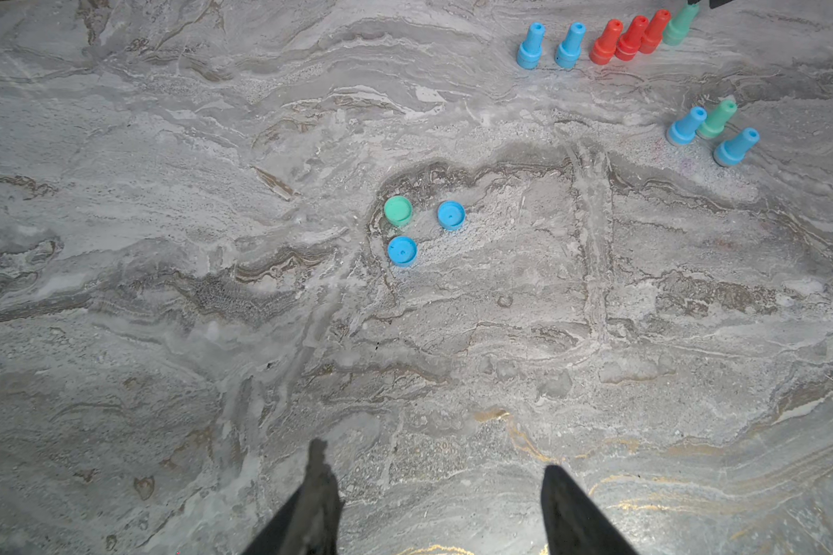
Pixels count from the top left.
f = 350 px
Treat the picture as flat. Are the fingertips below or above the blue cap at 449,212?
Below.
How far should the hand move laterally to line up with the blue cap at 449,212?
Right: 0.9 cm.
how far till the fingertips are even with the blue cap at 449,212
26.9 cm.
